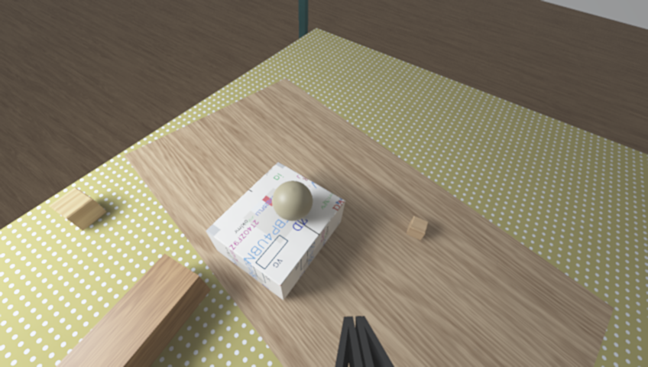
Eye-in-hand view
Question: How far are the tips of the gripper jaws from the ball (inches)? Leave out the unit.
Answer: 7.4

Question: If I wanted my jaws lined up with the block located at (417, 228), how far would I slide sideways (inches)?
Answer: 4.2 right

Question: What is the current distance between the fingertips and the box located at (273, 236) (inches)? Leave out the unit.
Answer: 8.2

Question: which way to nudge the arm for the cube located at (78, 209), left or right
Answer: left

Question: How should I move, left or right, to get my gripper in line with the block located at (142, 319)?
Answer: left

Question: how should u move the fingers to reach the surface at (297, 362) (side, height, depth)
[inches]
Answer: 1.4 left, 6.0 down, 5.8 forward

